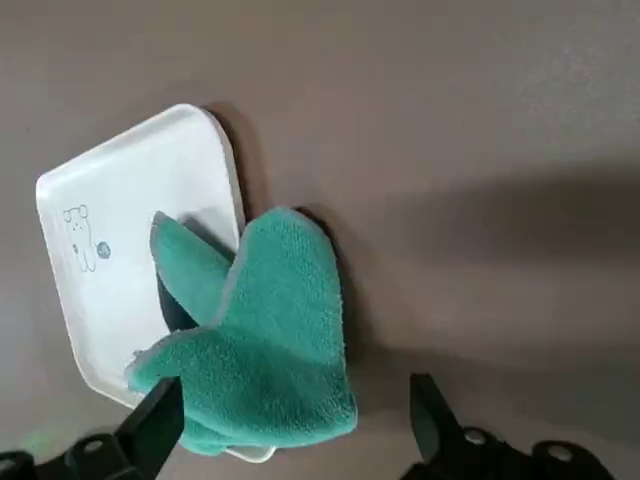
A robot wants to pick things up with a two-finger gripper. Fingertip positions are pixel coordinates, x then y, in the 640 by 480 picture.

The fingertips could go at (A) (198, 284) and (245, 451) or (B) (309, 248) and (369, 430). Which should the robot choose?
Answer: A

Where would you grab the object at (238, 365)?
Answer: [[171, 308], [186, 383]]

